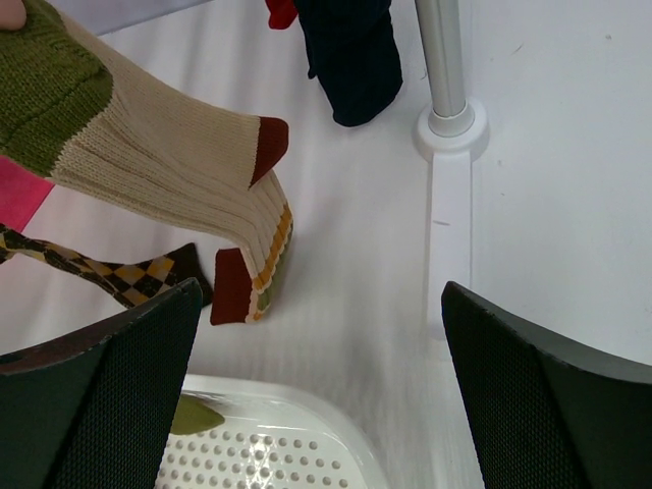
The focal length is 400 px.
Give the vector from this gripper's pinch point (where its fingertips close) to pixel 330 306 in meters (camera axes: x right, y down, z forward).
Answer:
(0.005, 0.032, 0.174)

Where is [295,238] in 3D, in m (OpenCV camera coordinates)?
(-0.028, -0.005, 0.356)

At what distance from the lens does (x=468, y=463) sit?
0.256 m

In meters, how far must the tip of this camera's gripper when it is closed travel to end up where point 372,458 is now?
0.103

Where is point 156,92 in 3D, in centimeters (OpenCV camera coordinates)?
(-7.2, -6.4, 16.6)

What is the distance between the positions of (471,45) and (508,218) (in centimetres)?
17.9

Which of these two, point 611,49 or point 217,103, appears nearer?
point 611,49

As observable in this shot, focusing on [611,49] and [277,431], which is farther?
[611,49]

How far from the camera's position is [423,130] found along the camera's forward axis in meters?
0.325

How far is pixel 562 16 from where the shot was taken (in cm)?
35.2

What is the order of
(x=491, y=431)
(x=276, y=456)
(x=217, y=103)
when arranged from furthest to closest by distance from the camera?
(x=217, y=103) > (x=276, y=456) > (x=491, y=431)

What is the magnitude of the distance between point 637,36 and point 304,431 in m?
0.410

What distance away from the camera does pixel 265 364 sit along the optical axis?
32.4cm

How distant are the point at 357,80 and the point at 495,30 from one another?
15.2 cm

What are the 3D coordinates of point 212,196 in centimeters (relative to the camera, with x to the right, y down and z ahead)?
(-5.6, -2.3, 19.4)

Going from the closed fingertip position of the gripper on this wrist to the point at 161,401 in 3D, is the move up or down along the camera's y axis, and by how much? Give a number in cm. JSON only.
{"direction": "down", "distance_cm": 2.8}

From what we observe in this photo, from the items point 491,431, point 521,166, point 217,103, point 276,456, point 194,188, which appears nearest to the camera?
point 491,431

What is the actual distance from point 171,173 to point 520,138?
0.911ft

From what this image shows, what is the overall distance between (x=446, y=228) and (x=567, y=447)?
0.234 m

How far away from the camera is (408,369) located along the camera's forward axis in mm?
288

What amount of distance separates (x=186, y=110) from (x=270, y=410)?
8.13 inches

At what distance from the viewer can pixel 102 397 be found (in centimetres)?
8.6

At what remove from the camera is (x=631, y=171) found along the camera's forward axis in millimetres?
288

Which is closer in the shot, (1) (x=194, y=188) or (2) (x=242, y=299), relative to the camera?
(1) (x=194, y=188)

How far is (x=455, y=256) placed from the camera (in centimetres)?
28.8

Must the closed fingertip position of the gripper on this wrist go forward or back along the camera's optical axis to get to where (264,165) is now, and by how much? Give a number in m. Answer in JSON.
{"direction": "forward", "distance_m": 0.066}

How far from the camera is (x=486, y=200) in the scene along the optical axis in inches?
12.37
